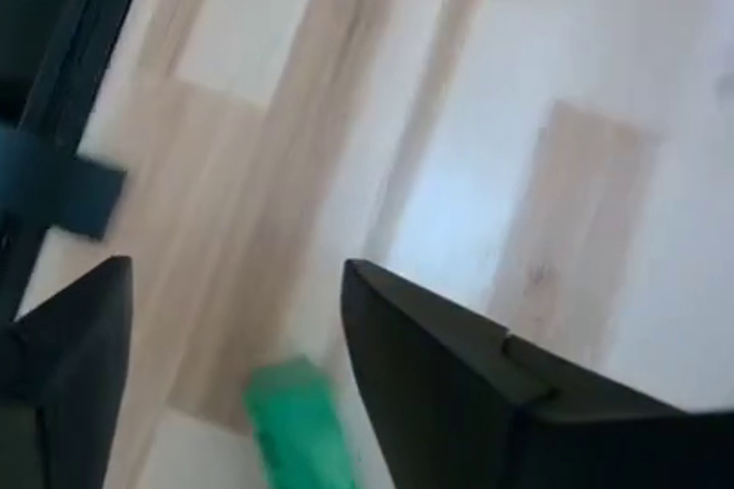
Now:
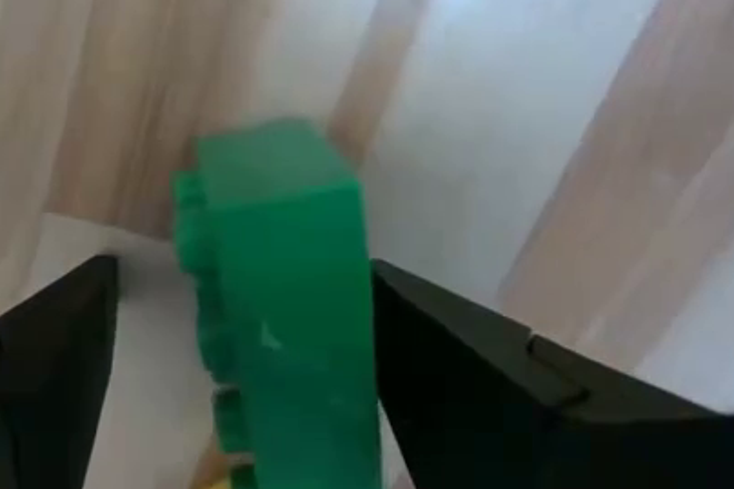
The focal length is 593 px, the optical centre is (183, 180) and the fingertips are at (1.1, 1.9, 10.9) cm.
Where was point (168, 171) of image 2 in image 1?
[237, 390]
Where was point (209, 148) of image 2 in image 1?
[259, 375]
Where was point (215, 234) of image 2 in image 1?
[270, 428]
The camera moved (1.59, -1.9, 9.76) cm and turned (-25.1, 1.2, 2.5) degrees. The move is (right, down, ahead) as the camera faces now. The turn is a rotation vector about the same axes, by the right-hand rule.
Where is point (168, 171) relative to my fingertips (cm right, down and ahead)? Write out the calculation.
Same point in image 1: (237, 390)
Lens distortion: small
Corrected for the turn = (237, 390) rotated by (25.1, -1.2, -2.5) degrees = (225, 120)
Parallax in x = 225 - 168 = 57 px
Pixels from centre = 225 - 183 = 42 px
Depth = (focal length * move right - pixels from centre * move ahead) / parallax = (593 * 1.59 - 42 * 9.76) / 57 = (942.87 - 409.92) / 57 = 532.95 / 57 = 9.4 cm
Right of the camera = (x - centre x) * depth / focal length = (168 - 183) * 9.4 / 593 = -0.2 cm
Down from the camera = (y - centre y) * depth / focal length = (171 - 180) * 9.4 / 593 = -0.1 cm
From the fingertips = (right, down, depth) - fingertips = (-0.2, -0.1, 9.4) - (1.1, 1.9, 10.9) = (-1.3, -2.0, -1.5) cm
Is that point where the fingertips would close? no
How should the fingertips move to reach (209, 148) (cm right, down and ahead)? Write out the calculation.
Same point in image 1: (259, 375)
Lens distortion: small
Corrected for the turn = (259, 375) rotated by (25.1, -1.2, -2.5) degrees = (246, 105)
Parallax in y = 105 - 148 = -43 px
Pixels from centre = 105 - 180 = -75 px
Depth = (focal length * move down - pixels from centre * move ahead) / parallax = (593 * (-1.9) - (-75) * 9.76) / (-43) = (-1126.7 - (-732)) / (-43) = -394.7 / (-43) = 9.2 cm
Right of the camera = (x - centre x) * depth / focal length = (209 - 183) * 9.2 / 593 = 0.4 cm
Down from the camera = (y - centre y) * depth / focal length = (148 - 180) * 9.2 / 593 = -0.5 cm
From the fingertips = (right, down, depth) - fingertips = (0.4, -0.5, 9.2) - (1.1, 1.9, 10.9) = (-0.7, -2.4, -1.7) cm
Is that point where the fingertips would close? no
